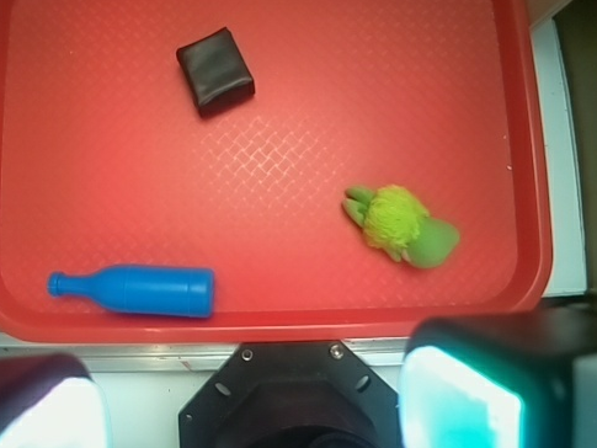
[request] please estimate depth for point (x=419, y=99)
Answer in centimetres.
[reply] 31.4 centimetres.
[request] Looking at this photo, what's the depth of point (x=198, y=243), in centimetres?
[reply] It's 28.8 centimetres away.
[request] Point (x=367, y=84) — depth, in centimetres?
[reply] Approximately 31.1 centimetres.
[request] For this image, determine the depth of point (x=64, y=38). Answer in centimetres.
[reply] It's 29.0 centimetres away.
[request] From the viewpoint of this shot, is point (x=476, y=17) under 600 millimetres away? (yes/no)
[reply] Yes
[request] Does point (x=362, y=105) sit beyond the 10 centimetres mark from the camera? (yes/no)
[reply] Yes
